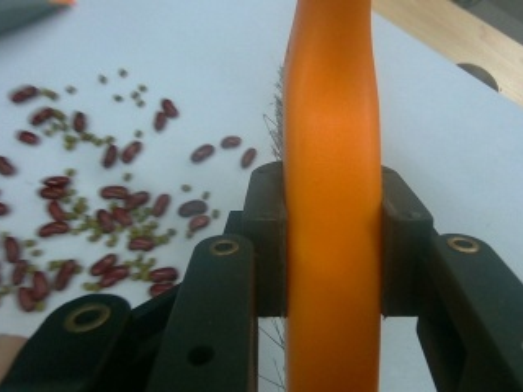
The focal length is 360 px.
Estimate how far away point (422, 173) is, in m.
0.256
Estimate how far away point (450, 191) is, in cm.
25.3
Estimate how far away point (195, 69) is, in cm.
26.4
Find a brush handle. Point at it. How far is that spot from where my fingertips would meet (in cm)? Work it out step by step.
Where the fingertips would meet: at (323, 216), depth ≈ 11.2 cm
Brush handle: at (332, 182), depth ≈ 7.8 cm
Forward = object depth - fingertip depth = 7.8 - 11.2 = -3.4 cm
Right of the fingertips ≈ -0.1 cm
Down from the fingertips ≈ -1.0 cm
Straight-line distance = √(forward² + right² + down²) = √((-3.4)² + (-0.1)² + (-1.0)²) = 3.5 cm
